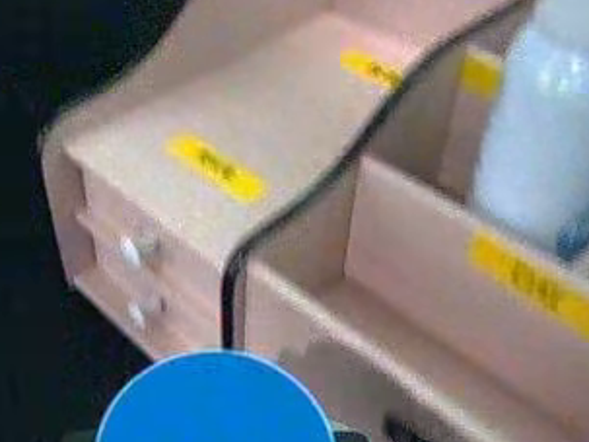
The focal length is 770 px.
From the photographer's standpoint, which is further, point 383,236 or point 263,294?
point 383,236

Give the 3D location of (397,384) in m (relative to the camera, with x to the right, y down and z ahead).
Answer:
(0.029, 0.048, 0.231)

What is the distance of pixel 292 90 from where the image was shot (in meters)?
0.35

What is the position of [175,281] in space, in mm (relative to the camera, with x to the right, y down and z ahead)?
(-49, 25, 310)

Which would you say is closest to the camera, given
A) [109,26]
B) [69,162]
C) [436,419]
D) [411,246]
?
[436,419]

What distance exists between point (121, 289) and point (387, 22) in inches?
7.30

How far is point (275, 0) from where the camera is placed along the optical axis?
374 millimetres

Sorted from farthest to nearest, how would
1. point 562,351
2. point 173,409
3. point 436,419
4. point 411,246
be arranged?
1. point 411,246
2. point 562,351
3. point 436,419
4. point 173,409

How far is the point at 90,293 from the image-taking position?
355 mm

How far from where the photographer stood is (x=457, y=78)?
1.009 feet

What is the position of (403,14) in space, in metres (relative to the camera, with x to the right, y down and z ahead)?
(0.052, -0.100, 0.381)

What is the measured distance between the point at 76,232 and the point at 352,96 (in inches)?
5.55

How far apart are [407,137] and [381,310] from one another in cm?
6.8

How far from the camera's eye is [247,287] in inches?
10.40

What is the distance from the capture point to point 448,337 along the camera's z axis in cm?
29.3

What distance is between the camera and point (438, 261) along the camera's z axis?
10.92 inches

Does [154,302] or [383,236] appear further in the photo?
[154,302]

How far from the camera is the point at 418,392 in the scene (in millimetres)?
226

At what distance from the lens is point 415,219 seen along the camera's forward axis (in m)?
0.28

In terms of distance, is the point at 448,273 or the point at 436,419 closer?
the point at 436,419

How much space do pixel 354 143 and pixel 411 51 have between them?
12.2 cm

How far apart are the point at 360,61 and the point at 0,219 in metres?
0.20

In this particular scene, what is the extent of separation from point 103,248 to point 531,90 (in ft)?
0.66
